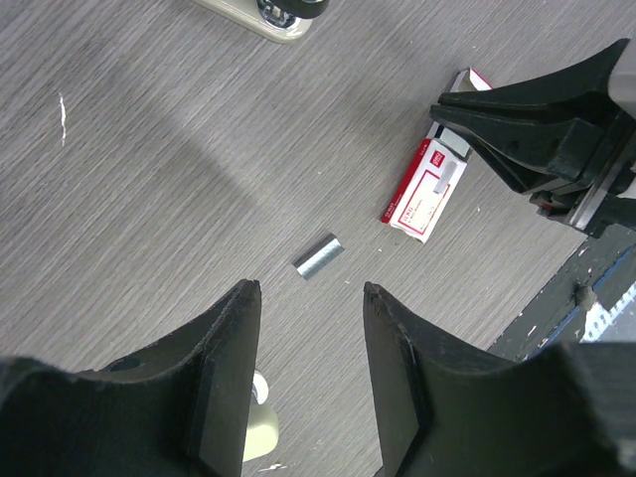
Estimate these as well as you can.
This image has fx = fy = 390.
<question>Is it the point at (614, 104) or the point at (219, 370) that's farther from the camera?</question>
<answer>the point at (614, 104)</answer>
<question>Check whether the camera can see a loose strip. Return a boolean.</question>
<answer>true</answer>
